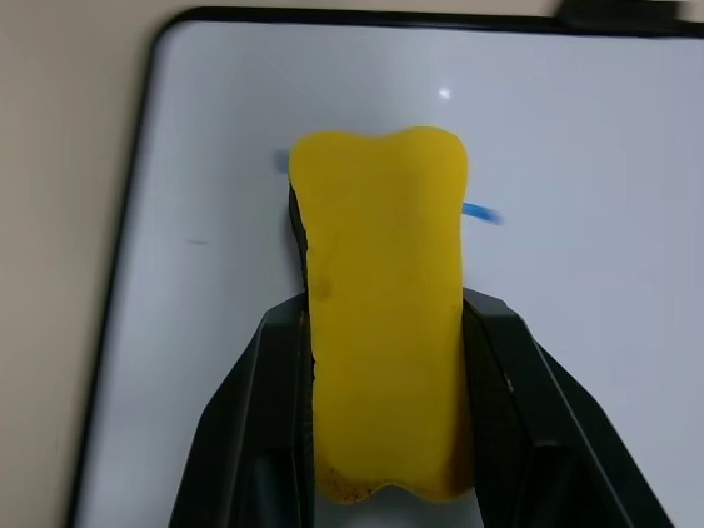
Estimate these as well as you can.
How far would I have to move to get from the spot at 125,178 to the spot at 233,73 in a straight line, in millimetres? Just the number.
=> 36
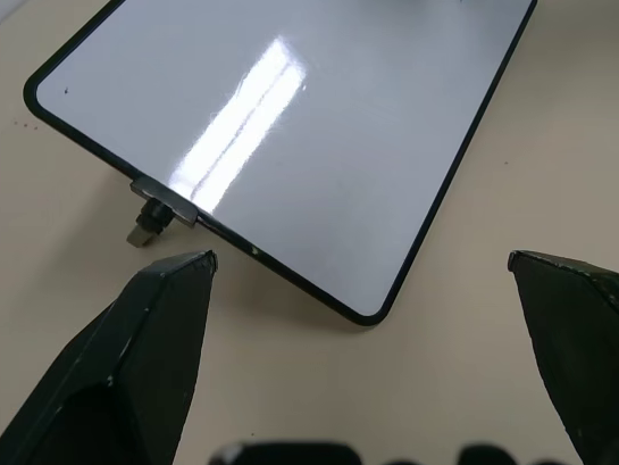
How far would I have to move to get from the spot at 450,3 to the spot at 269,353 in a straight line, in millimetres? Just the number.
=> 243
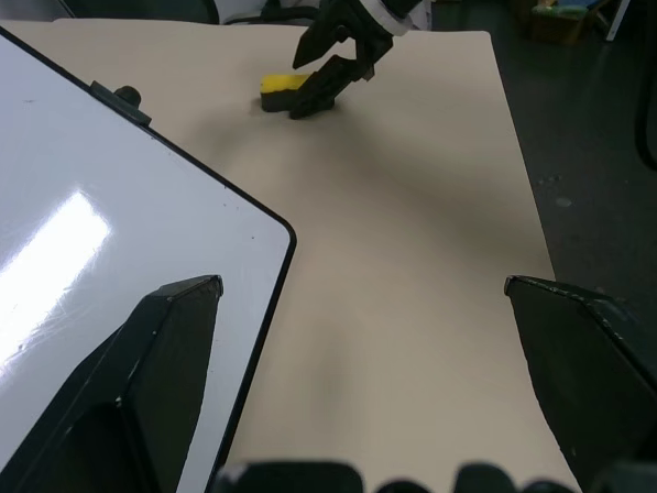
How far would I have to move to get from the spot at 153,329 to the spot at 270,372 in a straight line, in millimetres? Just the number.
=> 148
